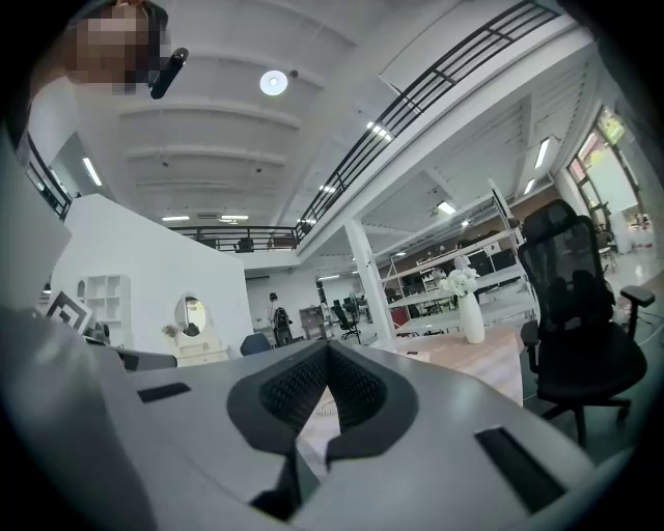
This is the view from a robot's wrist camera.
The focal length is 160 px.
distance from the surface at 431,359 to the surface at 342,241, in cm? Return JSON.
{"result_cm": 400.3}

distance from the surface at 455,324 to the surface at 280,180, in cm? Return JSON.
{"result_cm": 691.2}

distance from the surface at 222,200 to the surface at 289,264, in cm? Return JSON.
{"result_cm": 458.6}

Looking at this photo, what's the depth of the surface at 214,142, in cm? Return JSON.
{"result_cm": 347.4}

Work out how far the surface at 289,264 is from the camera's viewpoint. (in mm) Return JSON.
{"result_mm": 4488}

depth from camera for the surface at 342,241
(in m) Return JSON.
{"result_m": 4.320}

